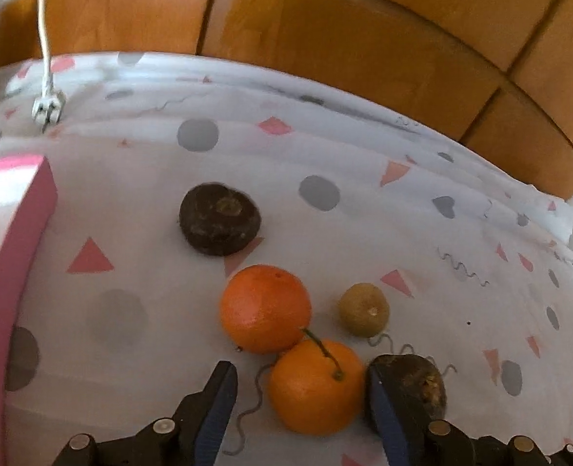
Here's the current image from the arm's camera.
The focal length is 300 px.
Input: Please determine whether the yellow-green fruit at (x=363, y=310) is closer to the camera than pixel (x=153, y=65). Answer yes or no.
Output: Yes
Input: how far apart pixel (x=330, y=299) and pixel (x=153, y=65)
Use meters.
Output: Looks like 0.30 meters.
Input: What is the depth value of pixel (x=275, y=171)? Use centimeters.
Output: I'd say 22 centimeters.
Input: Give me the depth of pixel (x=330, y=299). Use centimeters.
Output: About 16 centimeters from the camera.
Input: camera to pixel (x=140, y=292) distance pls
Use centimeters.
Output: 13 centimeters or so.
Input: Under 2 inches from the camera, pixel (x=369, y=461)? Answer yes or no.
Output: No
